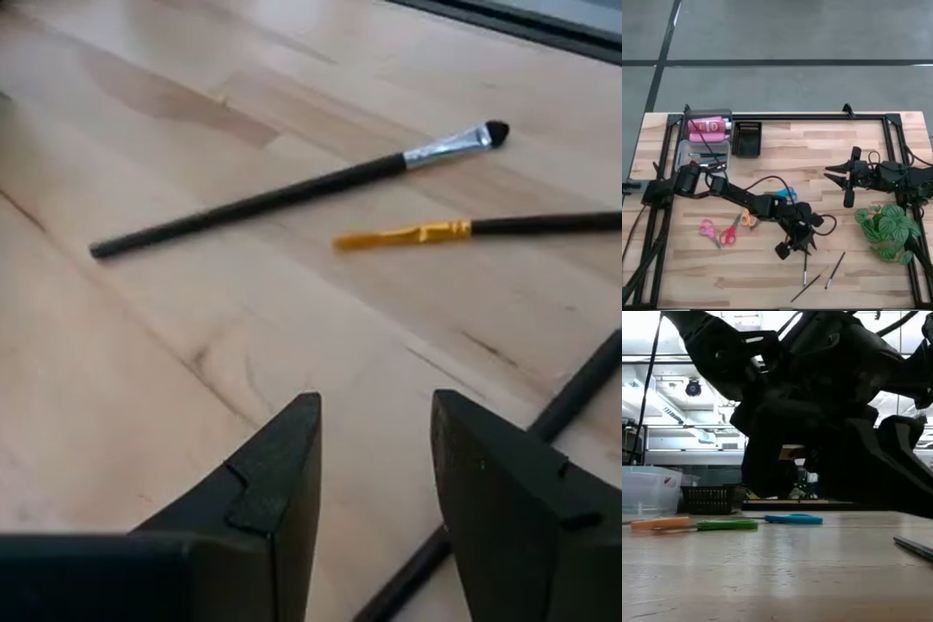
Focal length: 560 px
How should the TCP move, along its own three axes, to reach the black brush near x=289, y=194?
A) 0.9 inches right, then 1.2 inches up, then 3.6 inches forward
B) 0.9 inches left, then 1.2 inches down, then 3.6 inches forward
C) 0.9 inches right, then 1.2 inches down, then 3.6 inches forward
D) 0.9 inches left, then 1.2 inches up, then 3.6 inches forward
D)
